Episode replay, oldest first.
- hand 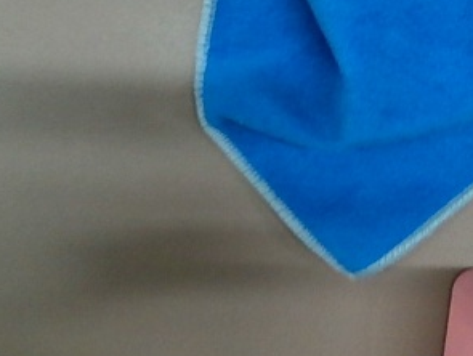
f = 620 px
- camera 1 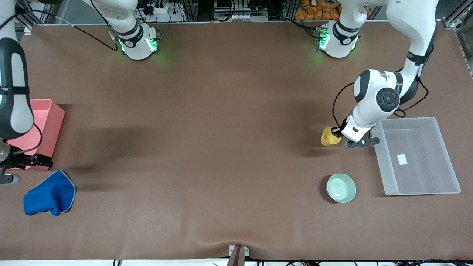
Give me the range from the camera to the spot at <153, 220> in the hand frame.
approximately 0.335 meters

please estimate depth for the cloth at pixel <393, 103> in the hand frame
approximately 0.286 meters

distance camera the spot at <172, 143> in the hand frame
approximately 0.329 meters

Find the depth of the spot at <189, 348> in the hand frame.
approximately 0.345 meters

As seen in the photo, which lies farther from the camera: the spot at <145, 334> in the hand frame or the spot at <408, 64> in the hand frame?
the spot at <145, 334> in the hand frame

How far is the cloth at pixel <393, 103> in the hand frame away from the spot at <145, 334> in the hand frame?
approximately 0.181 meters

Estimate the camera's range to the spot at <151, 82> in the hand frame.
approximately 0.325 meters

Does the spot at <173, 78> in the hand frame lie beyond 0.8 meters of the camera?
no

